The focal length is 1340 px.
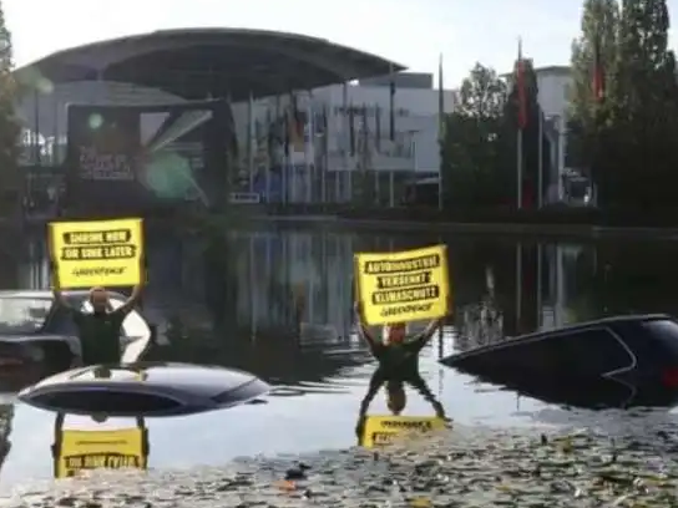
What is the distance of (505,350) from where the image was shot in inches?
636

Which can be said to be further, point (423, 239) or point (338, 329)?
point (423, 239)

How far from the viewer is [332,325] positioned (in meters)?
23.0

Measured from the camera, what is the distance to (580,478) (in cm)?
952

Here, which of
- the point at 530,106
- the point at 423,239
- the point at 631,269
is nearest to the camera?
the point at 631,269

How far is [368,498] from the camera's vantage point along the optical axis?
29.1 ft

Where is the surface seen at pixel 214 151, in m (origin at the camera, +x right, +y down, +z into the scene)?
(-6.64, -5.50, 71.24)

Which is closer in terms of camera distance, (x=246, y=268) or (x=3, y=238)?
(x=246, y=268)

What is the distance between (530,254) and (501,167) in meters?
26.9

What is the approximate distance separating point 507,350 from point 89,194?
5767 cm

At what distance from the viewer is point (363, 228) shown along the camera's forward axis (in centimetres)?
6980

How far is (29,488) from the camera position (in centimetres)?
959

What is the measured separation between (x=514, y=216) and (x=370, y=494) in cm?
5795

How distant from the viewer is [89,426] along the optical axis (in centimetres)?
1222

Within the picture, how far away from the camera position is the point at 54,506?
8733 millimetres

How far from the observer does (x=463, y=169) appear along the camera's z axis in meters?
72.3

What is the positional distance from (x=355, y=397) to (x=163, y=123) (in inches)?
2291

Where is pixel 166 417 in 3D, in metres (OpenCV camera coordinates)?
(-1.64, 1.56, 12.66)

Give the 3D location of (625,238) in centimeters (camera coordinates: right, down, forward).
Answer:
(1233, -68, 5826)

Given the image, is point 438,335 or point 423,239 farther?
point 423,239

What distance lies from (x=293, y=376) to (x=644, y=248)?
3510 cm

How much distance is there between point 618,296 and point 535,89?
151 ft

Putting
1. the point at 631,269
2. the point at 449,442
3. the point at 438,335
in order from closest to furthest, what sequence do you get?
the point at 449,442, the point at 438,335, the point at 631,269
